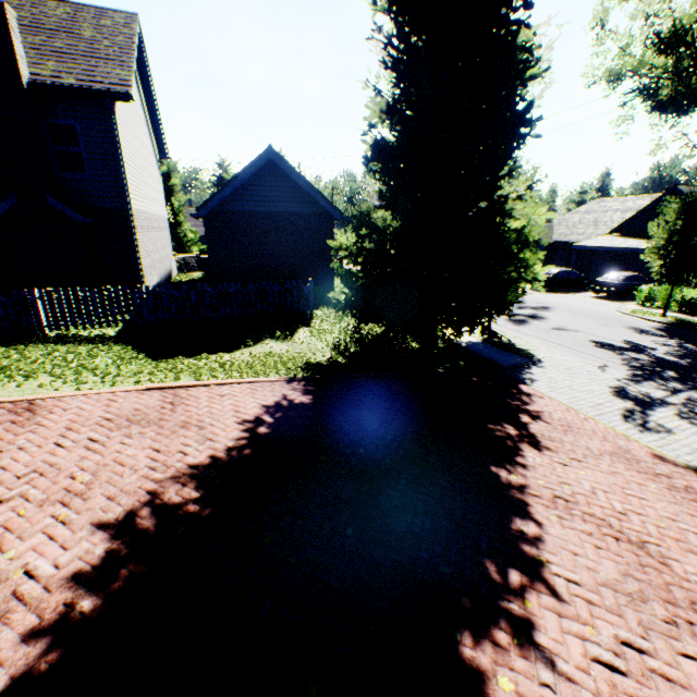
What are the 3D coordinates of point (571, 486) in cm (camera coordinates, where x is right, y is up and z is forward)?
(368, -228, 576)

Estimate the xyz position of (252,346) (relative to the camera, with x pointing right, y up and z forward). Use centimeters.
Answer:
(-299, 5, 1081)

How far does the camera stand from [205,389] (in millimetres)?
7766

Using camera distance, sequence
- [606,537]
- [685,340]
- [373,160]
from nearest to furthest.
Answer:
[606,537] → [373,160] → [685,340]

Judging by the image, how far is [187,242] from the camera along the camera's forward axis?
3719cm

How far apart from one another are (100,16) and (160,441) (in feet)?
58.9

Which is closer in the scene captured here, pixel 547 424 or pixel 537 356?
pixel 547 424

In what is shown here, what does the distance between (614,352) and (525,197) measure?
7912mm

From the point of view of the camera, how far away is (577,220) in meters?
37.1

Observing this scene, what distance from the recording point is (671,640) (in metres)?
3.46

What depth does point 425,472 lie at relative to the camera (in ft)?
18.6

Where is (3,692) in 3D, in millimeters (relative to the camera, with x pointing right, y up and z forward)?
(-2540, -2532, 2568)

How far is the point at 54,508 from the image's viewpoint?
4.23 m

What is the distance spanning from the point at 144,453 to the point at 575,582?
6017 millimetres

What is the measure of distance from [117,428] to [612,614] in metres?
7.27

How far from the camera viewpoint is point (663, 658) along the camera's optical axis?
3.28m

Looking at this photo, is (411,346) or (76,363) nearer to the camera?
(76,363)

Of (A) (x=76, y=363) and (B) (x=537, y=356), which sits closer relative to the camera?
(A) (x=76, y=363)

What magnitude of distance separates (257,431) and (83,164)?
39.9ft

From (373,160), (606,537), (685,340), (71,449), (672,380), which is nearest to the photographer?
(606,537)

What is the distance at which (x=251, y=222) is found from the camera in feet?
45.4

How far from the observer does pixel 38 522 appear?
13.2 feet

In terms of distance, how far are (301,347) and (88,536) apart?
7.74 meters
